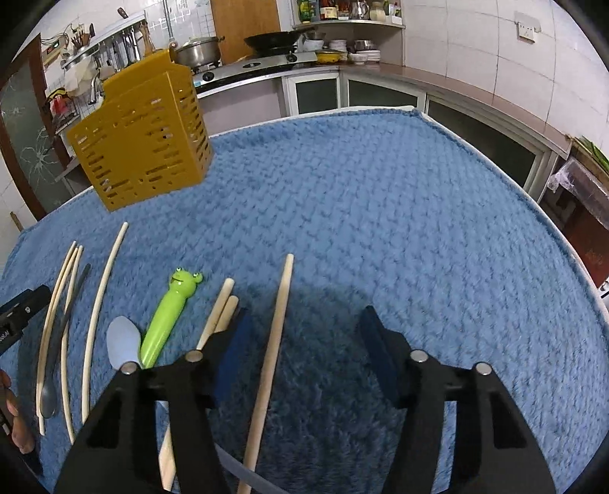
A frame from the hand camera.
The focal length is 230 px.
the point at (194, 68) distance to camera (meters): 0.789
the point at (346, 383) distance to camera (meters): 0.100
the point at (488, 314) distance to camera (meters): 0.110
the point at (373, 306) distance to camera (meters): 0.117
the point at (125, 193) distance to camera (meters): 0.213
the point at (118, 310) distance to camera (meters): 0.133
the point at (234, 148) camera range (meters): 0.280
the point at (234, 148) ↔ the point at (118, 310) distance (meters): 0.238
